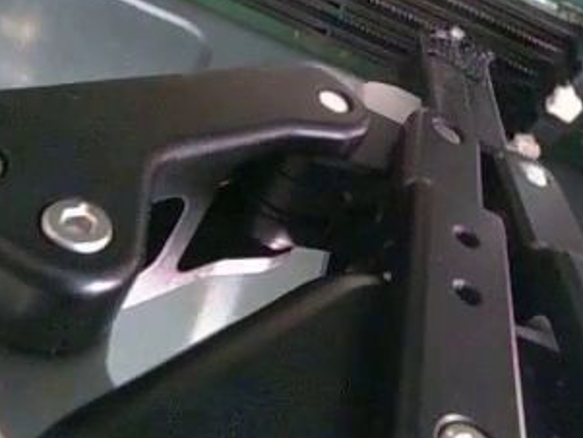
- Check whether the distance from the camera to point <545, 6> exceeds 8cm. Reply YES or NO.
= YES.
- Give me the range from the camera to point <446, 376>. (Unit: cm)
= 7.0
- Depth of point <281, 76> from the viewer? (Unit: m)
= 0.112
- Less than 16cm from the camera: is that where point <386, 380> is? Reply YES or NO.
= YES.
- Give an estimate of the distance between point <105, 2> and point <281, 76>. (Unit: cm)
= 11.7
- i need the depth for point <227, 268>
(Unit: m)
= 0.110
